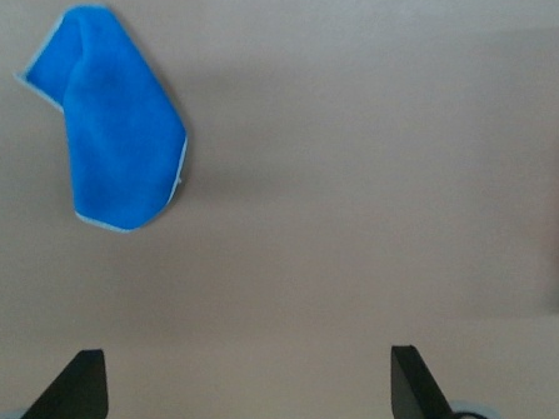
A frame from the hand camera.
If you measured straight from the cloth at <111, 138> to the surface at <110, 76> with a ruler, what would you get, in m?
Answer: approx. 0.063 metres
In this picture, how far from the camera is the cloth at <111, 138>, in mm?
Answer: approx. 502 millimetres
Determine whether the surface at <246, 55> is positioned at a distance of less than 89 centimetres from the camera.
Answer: yes
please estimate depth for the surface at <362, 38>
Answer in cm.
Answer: approx. 47.3 centimetres
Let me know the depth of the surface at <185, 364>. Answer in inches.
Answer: approx. 24.7 inches
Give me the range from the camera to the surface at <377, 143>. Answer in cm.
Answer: approx. 51.2 centimetres
